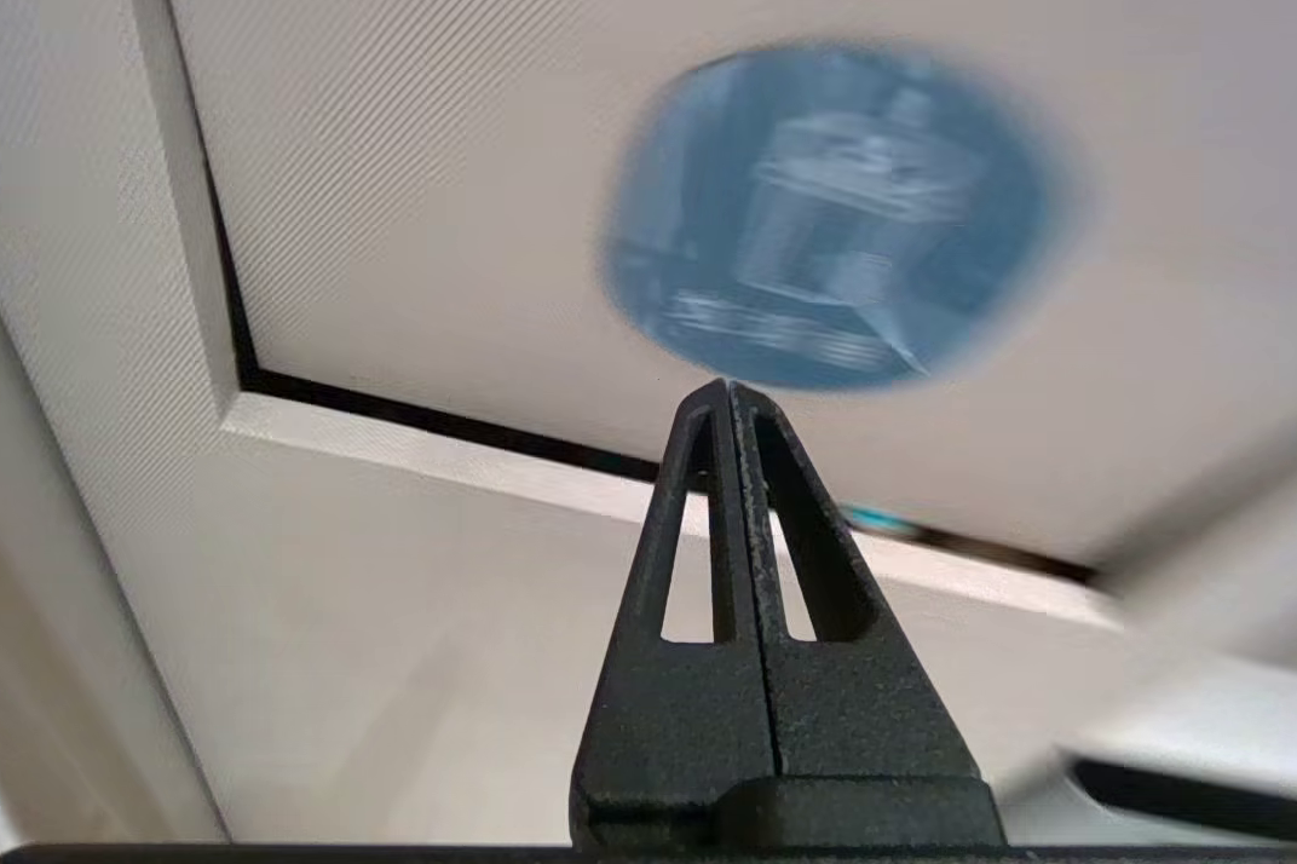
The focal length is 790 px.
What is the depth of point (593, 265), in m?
0.183
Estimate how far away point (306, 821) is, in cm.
47.9
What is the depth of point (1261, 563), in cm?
26.1
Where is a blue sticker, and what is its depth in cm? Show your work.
Pixel: (829, 224)
Endpoints: (618, 193), (1036, 243)
Apparent size = sqrt((1036 - 618)^2 + (243 - 193)^2) = 421 px
Real size ≈ 9.3 cm
Depth = focal length * real size / apparent size = 790 * 9.3 / 421 = 17.5 cm
